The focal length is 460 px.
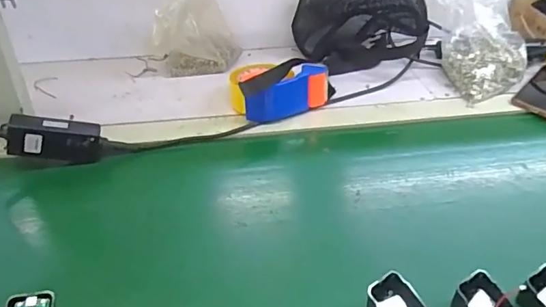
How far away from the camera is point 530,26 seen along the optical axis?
929 millimetres

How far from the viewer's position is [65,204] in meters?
0.674

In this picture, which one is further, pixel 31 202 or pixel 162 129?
pixel 162 129

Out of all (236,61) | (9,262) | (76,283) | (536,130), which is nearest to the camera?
(9,262)

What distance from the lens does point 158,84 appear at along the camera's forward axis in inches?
32.02

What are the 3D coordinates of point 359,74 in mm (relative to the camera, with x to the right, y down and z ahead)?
(160, -149, 860)

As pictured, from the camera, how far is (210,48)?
0.838 m

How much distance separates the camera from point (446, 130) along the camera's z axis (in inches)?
29.33

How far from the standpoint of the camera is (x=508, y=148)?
71.5 cm

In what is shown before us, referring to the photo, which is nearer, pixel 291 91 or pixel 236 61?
pixel 291 91

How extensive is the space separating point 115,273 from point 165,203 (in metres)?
0.131

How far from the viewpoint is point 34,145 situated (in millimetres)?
610

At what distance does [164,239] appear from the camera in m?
0.761

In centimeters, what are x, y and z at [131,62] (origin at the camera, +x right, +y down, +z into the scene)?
(-27.1, -17.3, 86.3)

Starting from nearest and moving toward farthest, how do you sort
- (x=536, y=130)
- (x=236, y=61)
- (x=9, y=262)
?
(x=9, y=262), (x=536, y=130), (x=236, y=61)

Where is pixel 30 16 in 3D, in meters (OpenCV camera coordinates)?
(-0.395, -0.222, 0.726)

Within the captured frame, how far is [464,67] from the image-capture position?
810mm

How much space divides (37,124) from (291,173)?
1.147 ft

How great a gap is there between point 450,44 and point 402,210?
0.393 metres

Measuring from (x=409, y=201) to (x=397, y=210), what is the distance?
0.078ft

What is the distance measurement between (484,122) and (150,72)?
1.960 ft

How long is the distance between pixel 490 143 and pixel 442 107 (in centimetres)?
10.1

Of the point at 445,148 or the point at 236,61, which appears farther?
the point at 236,61
